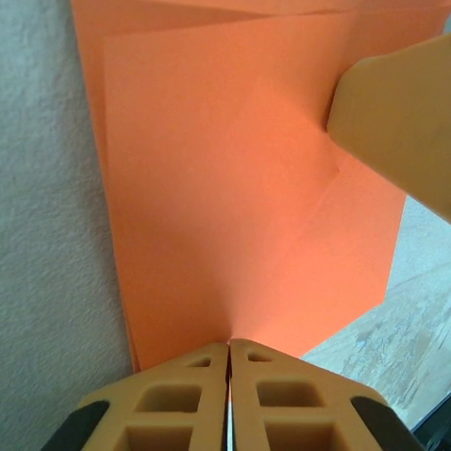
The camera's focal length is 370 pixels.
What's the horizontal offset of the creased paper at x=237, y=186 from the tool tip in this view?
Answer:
2 millimetres to the right
